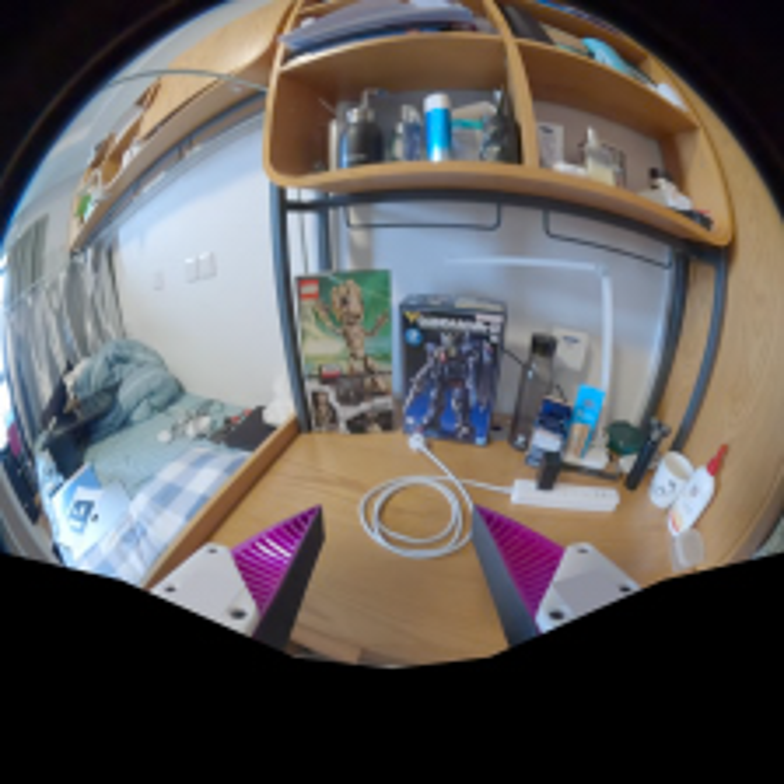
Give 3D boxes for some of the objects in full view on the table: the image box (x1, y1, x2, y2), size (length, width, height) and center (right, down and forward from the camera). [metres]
- white power strip: [511, 480, 620, 511], [0.226, 0.043, 0.028], [0.325, 0.197, 0.477] m

